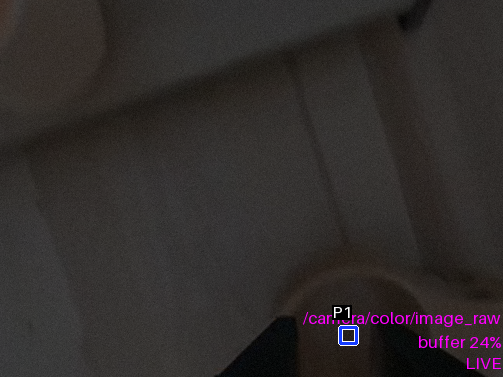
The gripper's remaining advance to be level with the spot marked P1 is 192 mm.
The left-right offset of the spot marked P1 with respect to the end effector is 27 mm right.
